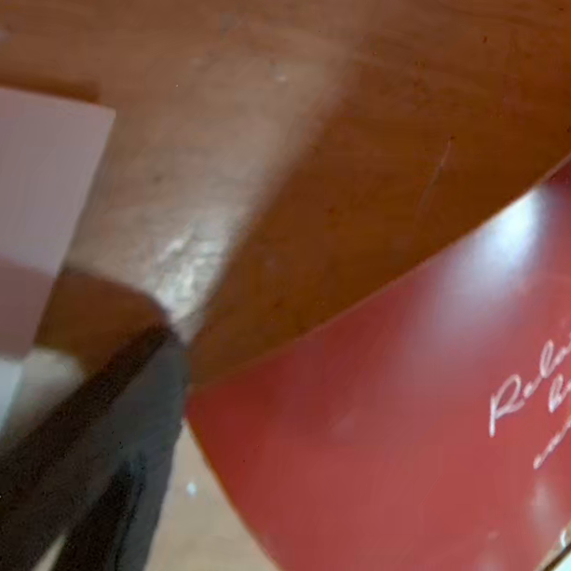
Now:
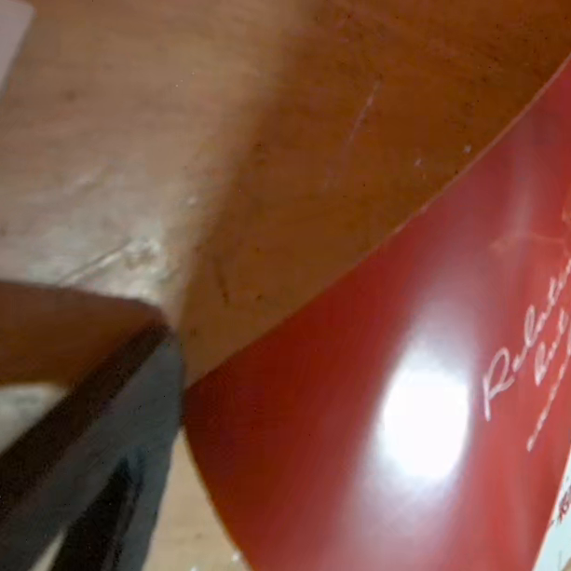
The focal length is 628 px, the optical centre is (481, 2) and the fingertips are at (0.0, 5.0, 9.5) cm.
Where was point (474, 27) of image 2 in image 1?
[554, 80]
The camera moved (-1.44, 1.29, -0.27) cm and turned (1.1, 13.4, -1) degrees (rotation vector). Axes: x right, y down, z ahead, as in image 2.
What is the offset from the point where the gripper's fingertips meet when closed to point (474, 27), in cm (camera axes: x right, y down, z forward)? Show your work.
Same point in image 1: (554, 80)
Lens distortion: small
Without the rotation = (554, 80) rotated by (-1.1, -13.4, 1) degrees = (405, 92)
Disparity in x = 405 - 474 = -69 px
Pixels from centre = 405 - 481 = -76 px
Depth = (focal length * move right - pixels from centre * move ahead) / disparity = (628 * (-1.44) - (-76) * (-0.27)) / (-69) = (-904.32 - 20.52) / (-69) = -924.84 / (-69) = 13.4 cm
Right of the camera = (x - centre x) * depth / focal length = (474 - 481) * 13.4 / 628 = -0.1 cm
Down from the camera = (y - centre y) * depth / focal length = (27 - 2) * 13.4 / 628 = 0.5 cm
From the fingertips = (right, down, depth) - fingertips = (-0.1, 0.5, 13.4) - (0.0, 5.0, 9.5) = (-0.1, -4.5, 3.9) cm
Would closing now pinch that exact spot? no
